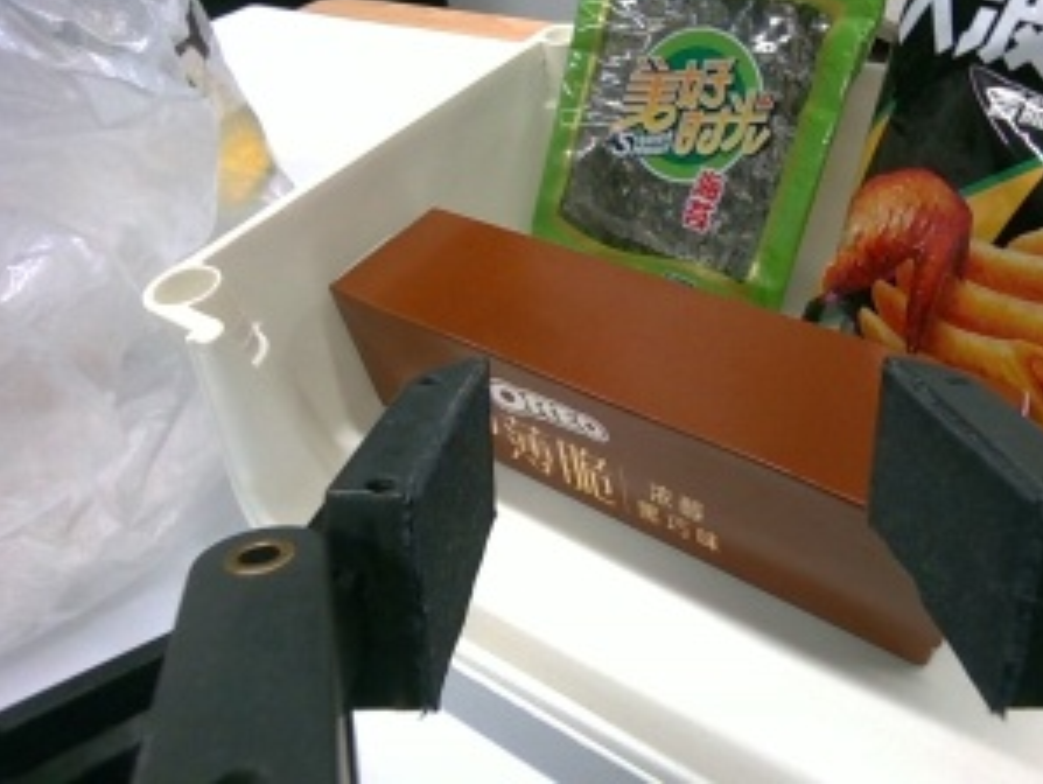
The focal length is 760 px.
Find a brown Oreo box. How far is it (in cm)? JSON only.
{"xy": [652, 418], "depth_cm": 17.6}
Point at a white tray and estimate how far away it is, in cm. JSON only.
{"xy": [285, 379], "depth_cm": 21.6}
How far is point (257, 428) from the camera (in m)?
0.189
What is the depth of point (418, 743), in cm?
18.0
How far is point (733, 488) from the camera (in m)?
0.175
